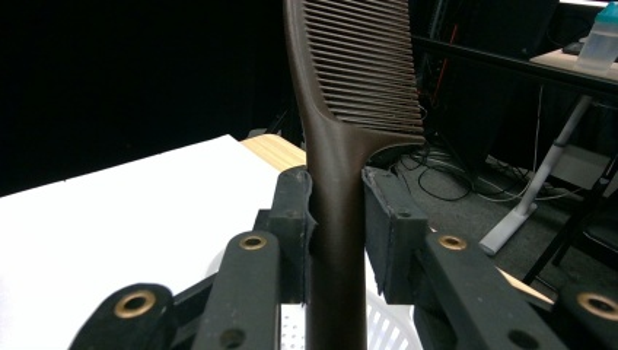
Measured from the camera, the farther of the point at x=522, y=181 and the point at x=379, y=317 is the point at x=522, y=181.
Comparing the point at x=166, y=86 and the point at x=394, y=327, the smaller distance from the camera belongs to the point at x=394, y=327.
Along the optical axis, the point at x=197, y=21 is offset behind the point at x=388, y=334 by 0.640m.
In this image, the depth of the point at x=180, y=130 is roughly 0.999m.
